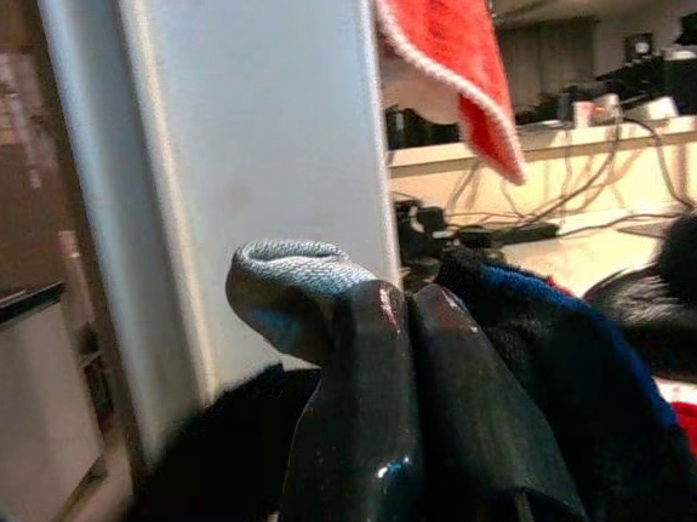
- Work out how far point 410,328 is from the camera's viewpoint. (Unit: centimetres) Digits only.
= 8.5
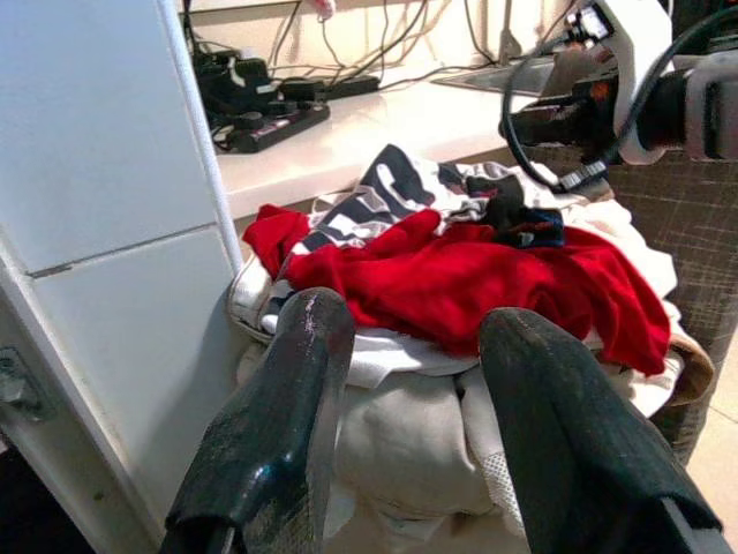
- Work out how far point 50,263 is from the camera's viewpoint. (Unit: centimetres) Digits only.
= 26.1
